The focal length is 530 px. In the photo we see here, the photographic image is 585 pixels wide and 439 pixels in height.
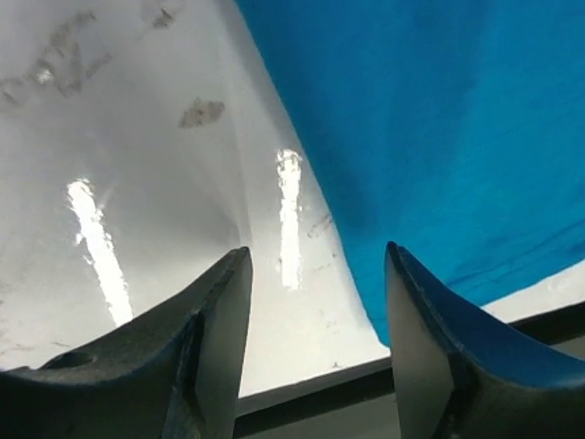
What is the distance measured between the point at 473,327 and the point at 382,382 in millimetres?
173

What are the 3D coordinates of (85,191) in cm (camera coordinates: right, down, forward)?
(-4.9, -0.7, 12.8)

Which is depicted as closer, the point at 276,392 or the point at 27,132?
the point at 27,132

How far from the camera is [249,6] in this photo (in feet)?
0.344

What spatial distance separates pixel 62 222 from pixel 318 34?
0.077 metres

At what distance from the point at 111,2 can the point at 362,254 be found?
0.348ft

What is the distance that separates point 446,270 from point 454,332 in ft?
0.360

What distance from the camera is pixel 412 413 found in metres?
0.108

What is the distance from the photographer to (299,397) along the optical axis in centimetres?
24.2

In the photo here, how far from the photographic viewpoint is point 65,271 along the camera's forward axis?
144mm

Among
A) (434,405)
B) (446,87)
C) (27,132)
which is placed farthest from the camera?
(446,87)

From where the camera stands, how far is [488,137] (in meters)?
0.152

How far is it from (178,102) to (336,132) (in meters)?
0.040

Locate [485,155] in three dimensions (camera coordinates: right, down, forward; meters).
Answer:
(0.059, -0.019, 0.157)

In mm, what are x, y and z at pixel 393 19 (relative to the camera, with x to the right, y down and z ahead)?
(23, -45, 116)

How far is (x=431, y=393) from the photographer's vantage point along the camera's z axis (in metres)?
0.088

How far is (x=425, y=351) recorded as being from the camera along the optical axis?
93 mm

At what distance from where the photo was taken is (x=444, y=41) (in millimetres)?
124

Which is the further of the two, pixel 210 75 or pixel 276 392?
pixel 276 392

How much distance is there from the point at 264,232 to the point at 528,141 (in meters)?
0.085

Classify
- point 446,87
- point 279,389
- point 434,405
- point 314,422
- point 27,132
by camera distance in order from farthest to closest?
point 314,422 → point 279,389 → point 446,87 → point 27,132 → point 434,405

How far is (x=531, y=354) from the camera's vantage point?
0.078m
